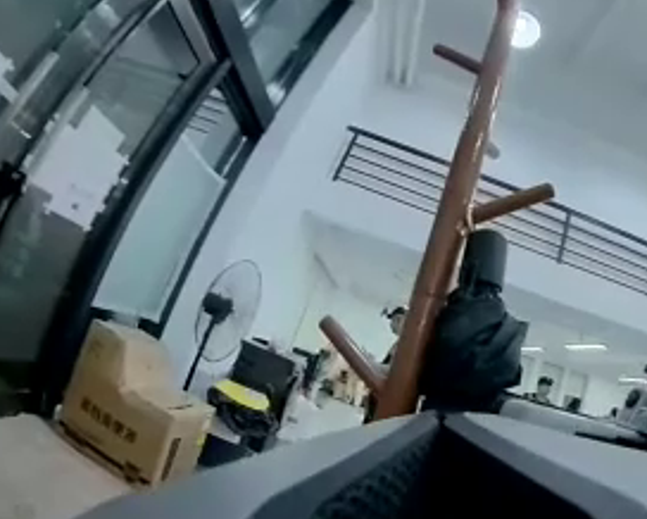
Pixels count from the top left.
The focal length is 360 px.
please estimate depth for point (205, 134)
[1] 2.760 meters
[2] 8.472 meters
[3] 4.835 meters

[1]

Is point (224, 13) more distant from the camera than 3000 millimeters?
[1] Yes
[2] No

[2]

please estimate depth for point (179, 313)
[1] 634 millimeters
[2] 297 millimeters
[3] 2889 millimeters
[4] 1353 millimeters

[3]

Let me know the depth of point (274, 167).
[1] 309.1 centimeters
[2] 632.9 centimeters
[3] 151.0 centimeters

[1]

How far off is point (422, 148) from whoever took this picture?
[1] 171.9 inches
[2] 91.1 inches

[1]

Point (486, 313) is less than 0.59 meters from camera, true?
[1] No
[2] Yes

[2]

